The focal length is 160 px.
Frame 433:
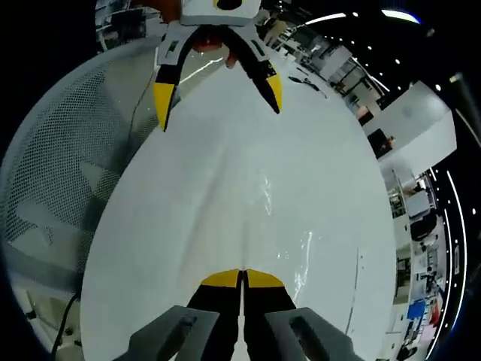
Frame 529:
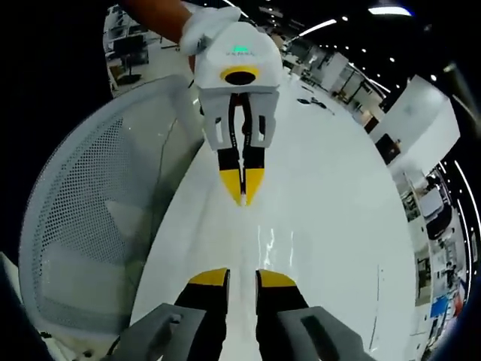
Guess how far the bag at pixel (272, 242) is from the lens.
~263 mm
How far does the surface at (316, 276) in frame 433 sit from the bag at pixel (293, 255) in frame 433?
~82 mm
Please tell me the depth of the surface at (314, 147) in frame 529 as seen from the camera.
~484 mm
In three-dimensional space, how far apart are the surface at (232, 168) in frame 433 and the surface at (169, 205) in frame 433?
~125 mm
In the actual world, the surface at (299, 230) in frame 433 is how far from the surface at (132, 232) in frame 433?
~279 mm
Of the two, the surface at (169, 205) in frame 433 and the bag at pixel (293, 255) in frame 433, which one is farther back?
the bag at pixel (293, 255) in frame 433
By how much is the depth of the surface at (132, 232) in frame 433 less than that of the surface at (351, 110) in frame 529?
4044 mm
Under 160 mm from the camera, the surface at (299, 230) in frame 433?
no
